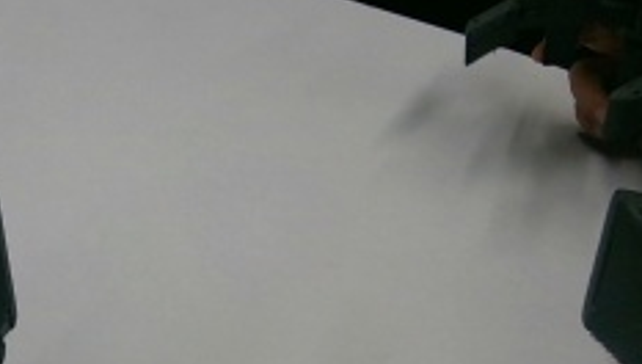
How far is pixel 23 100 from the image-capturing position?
0.331 meters

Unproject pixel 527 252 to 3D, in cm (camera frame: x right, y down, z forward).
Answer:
(10.5, 3.7, 31.8)

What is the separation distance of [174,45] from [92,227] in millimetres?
215

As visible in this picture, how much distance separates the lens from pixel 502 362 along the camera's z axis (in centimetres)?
24.7

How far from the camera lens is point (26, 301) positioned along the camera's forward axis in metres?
0.214

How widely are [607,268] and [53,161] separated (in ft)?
0.881

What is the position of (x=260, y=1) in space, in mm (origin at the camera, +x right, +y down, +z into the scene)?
(-56, -160, 548)

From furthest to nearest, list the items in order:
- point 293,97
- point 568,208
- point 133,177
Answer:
point 293,97, point 568,208, point 133,177

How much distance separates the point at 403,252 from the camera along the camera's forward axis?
294 mm

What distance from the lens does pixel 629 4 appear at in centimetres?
35.8

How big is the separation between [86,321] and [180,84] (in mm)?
209

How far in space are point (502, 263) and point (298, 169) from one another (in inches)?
4.60

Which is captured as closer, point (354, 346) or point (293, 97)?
point (354, 346)

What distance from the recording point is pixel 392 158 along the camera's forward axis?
0.368m

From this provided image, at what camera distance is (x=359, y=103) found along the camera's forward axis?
0.419 metres

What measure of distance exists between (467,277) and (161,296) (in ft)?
0.473

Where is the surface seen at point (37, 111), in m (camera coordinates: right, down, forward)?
(-0.159, -0.040, 0.323)

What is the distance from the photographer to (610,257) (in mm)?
88

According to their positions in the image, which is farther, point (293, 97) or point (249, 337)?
point (293, 97)

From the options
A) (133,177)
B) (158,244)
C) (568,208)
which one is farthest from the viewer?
(568,208)

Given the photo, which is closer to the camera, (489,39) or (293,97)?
(489,39)

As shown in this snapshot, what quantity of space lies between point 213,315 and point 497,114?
29.3 cm

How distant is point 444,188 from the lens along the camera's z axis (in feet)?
1.154
